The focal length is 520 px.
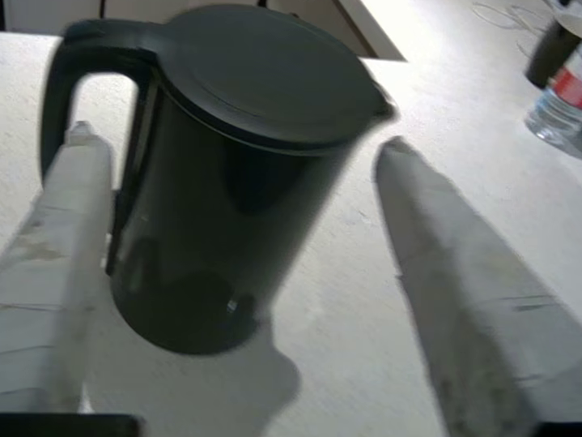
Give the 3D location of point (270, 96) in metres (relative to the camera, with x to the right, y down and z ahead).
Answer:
(-0.011, -0.063, 0.270)

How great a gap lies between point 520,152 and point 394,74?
19.8 centimetres

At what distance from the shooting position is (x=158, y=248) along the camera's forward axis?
0.326m

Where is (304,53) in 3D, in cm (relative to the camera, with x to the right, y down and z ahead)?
(0.7, -9.6, 30.4)

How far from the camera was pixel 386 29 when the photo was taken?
87.7cm

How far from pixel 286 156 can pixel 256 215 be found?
46 millimetres

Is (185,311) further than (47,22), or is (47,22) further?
(47,22)

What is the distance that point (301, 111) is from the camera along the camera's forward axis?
271 mm

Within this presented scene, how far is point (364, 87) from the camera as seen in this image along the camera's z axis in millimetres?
302

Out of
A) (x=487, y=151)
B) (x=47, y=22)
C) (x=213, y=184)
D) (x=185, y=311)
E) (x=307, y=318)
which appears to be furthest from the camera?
(x=47, y=22)

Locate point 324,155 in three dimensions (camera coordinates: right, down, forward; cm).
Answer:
(1.6, -3.2, 27.2)

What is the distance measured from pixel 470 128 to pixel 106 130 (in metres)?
0.492

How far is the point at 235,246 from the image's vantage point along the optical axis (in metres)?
0.313

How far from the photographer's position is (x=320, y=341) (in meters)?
0.452

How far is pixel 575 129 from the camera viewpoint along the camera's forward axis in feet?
2.561

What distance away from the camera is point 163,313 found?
1.198ft

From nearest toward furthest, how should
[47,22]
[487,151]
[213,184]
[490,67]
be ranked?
[213,184]
[487,151]
[490,67]
[47,22]

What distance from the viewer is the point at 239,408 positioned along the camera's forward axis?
0.389 m

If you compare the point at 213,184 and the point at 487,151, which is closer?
the point at 213,184

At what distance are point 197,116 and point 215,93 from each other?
15mm

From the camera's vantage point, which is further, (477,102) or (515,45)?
(515,45)

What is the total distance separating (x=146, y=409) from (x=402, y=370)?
0.219 m

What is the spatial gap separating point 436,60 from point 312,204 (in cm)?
64.0
